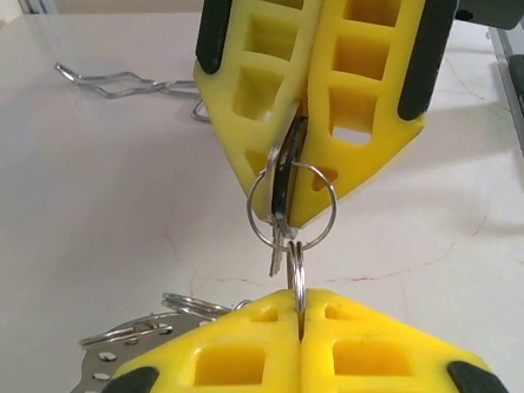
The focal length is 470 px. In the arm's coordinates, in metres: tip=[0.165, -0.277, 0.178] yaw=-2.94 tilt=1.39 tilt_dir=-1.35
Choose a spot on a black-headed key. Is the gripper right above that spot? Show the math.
Black-headed key: pixel (288, 170)
Spot straight below the gripper: below the picture
Error right in the picture ≈ 0.000 m
Error up in the picture ≈ 0.019 m
Picture right, in the arm's axes = (cos(yaw), sin(yaw)) = (cos(-2.94), sin(-2.94)) = (-0.980, -0.200)
Picture up, in the arm's axes = (-sin(yaw), cos(yaw)) = (0.200, -0.980)
Move = error right × picture right + error up × picture up = 0.000 × (-0.980, -0.200) + 0.019 × (0.200, -0.980) = (0.004, -0.019) m
Goal = tip + move = (0.165, -0.277) + (0.004, -0.019) = (0.169, -0.296) m
Distance to move = √(0.004² + (-0.019)²) = 0.019 m
Lined up (within 0.02 m)? 0.019 < 0.02, so yes
